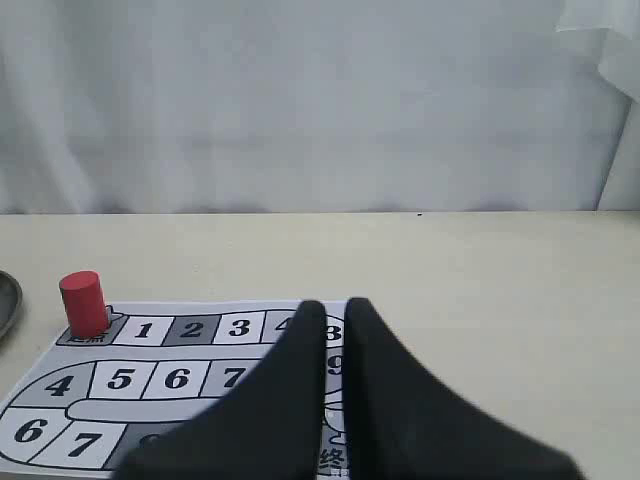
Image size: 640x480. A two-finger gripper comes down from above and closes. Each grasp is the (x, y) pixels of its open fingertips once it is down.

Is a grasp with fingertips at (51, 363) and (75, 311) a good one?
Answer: No

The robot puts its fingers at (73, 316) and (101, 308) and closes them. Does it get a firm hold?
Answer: No

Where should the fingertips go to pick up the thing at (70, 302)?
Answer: [[53, 316], [116, 299]]

